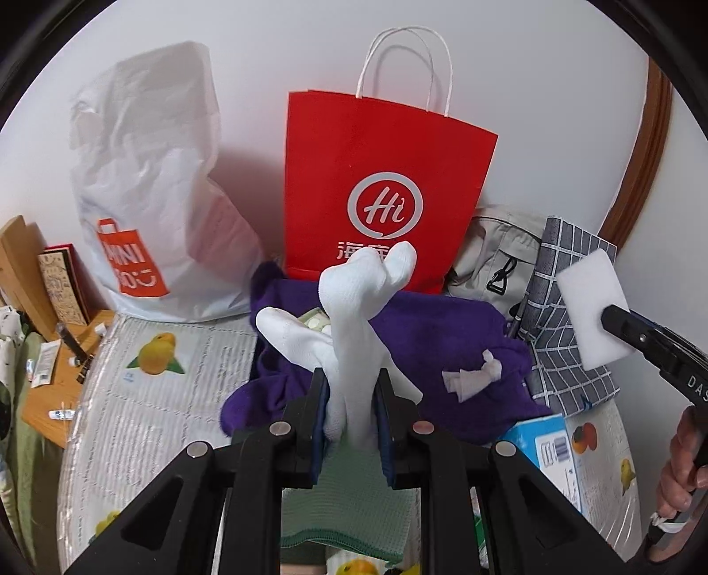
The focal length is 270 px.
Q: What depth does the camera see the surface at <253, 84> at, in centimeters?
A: 25.7 centimeters
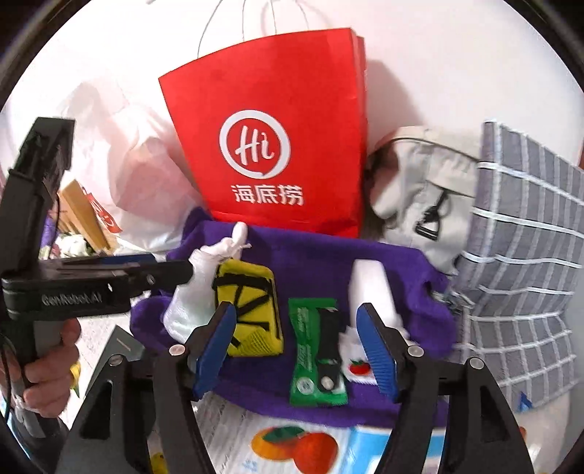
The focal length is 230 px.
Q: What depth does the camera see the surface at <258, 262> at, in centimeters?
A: 30.5 centimeters
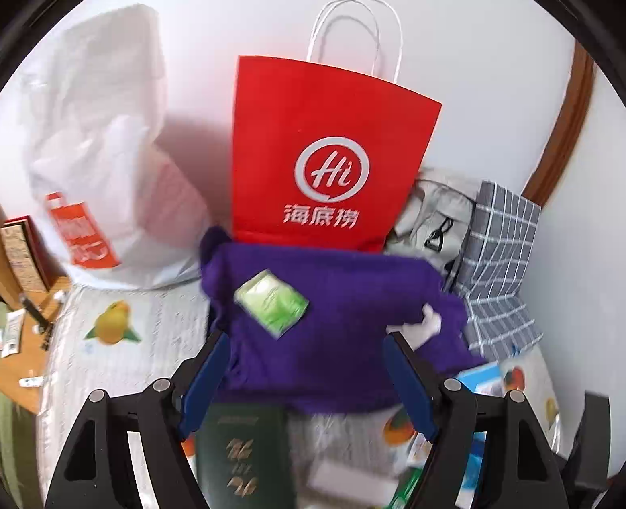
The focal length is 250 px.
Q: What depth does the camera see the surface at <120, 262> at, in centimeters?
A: 20.3 centimeters
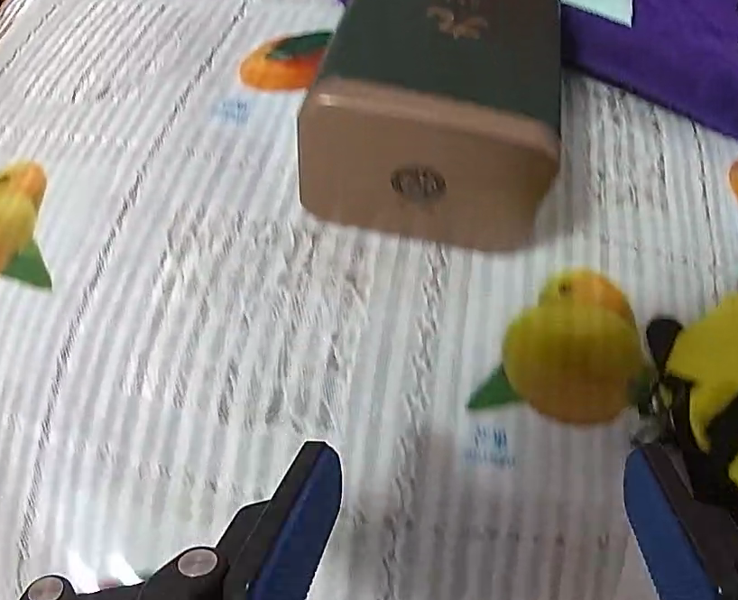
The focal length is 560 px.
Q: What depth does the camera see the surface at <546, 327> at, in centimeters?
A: 19.2 centimeters
